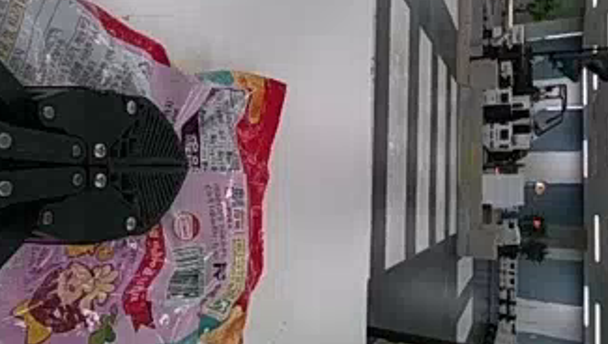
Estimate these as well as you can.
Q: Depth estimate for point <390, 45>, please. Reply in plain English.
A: About 312 cm from the camera.
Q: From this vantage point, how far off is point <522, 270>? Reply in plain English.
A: 1281 cm or so.
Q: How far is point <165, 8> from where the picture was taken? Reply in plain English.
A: Around 25 cm.
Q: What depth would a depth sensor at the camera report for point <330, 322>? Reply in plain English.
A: The depth is 45 cm.
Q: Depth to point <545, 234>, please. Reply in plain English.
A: I'd say 1263 cm.
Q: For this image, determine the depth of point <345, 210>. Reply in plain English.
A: Depth: 48 cm.
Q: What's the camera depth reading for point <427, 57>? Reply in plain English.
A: It's about 428 cm away.
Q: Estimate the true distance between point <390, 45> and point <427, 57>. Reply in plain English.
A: It's about 134 cm.
